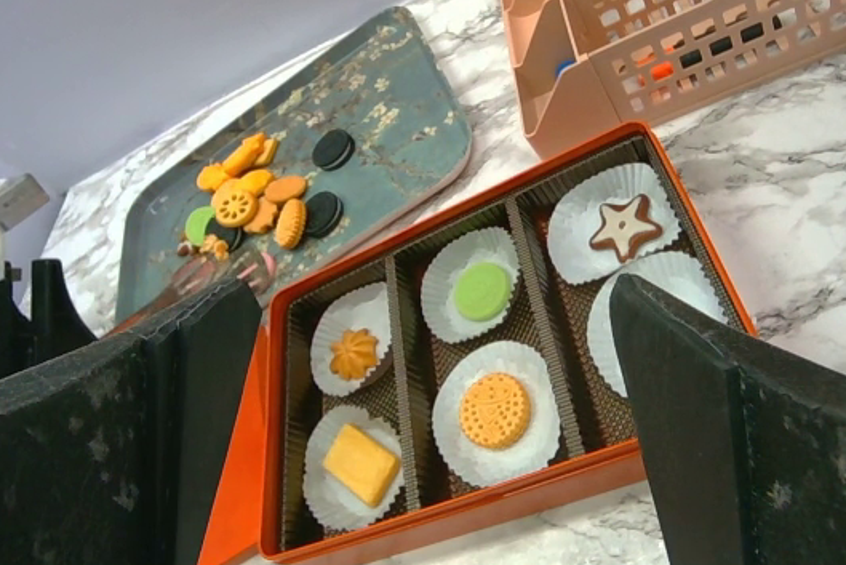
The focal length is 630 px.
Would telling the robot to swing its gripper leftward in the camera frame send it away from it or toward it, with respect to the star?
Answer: away from it
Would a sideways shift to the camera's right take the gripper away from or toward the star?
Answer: toward
